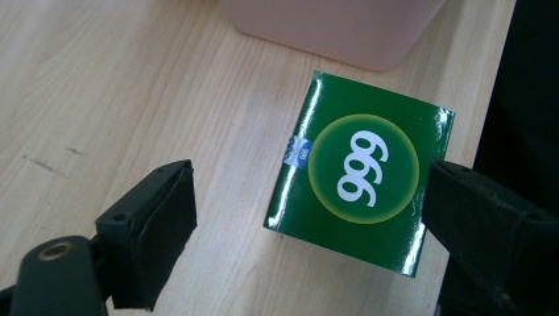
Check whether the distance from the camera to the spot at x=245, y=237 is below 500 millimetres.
Yes
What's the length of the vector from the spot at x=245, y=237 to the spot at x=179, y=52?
166 millimetres
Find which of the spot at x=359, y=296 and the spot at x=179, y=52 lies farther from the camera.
The spot at x=179, y=52
